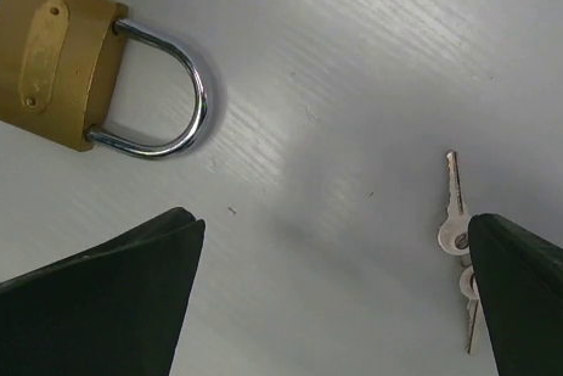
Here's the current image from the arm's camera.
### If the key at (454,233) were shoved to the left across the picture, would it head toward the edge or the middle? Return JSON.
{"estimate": "the middle"}

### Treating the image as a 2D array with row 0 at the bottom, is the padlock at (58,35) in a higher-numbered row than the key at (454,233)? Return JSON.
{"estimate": "yes"}

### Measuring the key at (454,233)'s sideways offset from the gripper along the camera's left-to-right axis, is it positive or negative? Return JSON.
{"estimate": "positive"}

